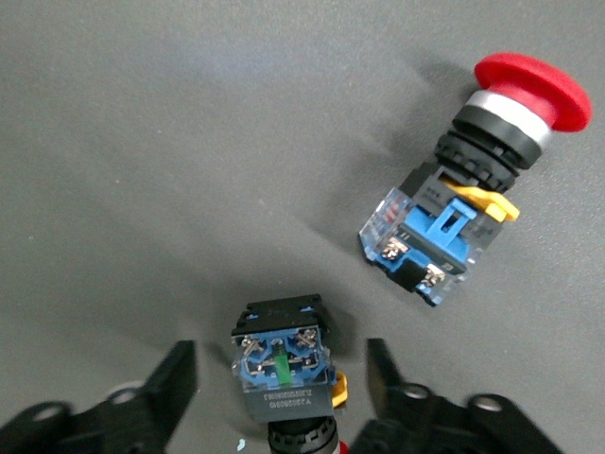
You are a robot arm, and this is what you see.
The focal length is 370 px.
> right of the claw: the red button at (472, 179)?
Yes.
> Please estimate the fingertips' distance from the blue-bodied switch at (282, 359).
About 1.3 inches.
